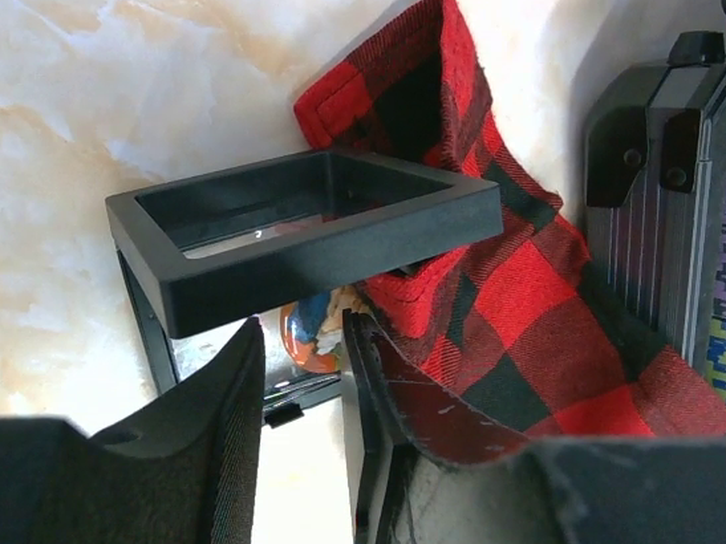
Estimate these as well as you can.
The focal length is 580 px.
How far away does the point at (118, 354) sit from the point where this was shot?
15.8 cm
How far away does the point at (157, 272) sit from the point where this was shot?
9.0 cm
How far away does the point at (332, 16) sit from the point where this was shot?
16.4 cm
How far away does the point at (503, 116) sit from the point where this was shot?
20.5 cm
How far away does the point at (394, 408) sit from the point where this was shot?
8.8 cm
